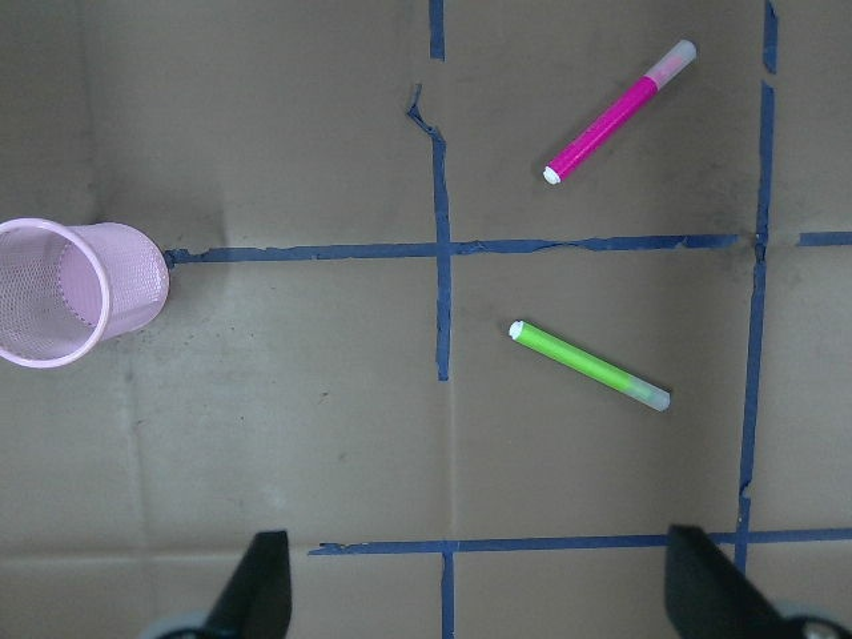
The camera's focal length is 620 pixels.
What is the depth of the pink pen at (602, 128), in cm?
42.6
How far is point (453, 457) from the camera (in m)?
0.484
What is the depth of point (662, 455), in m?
0.484
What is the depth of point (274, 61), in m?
0.436
